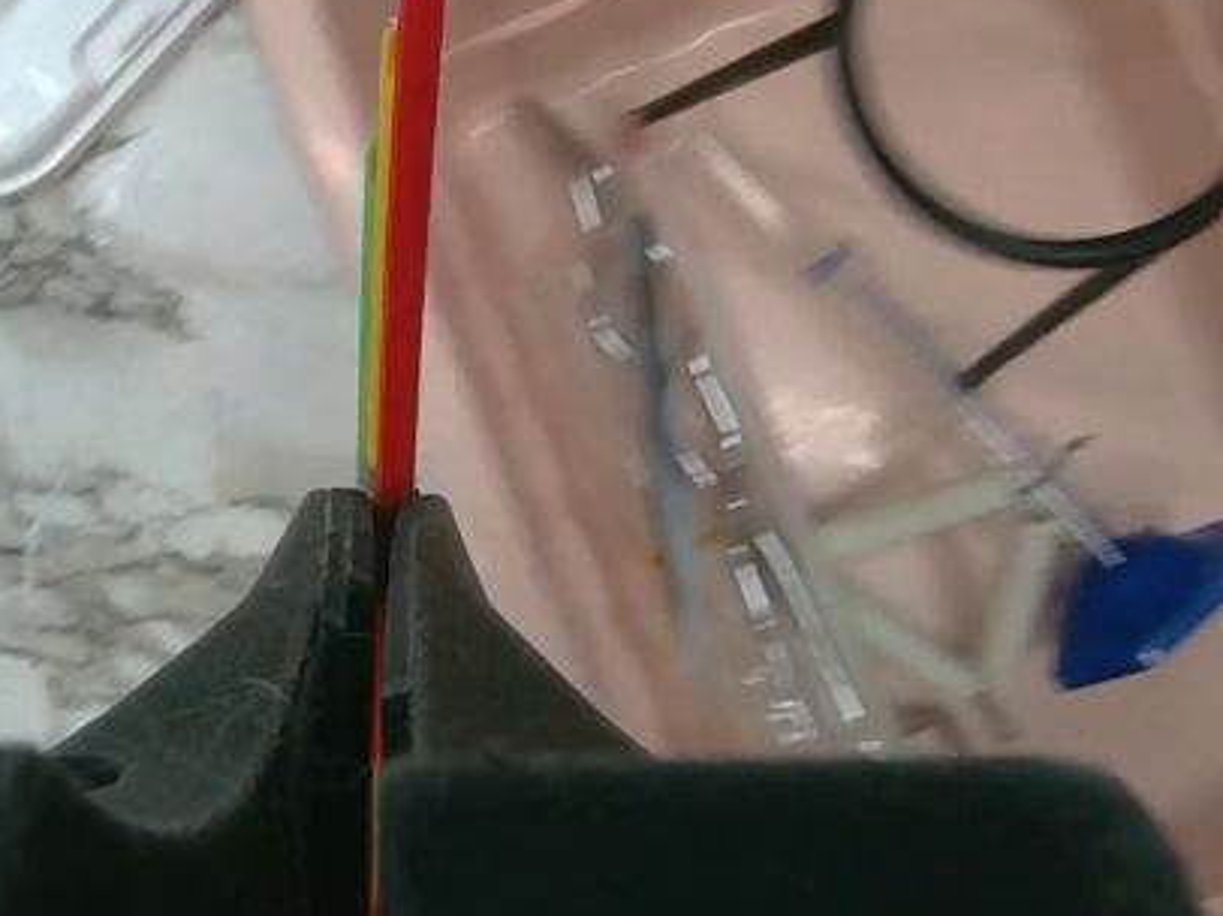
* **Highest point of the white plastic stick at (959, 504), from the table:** 2.5 centimeters
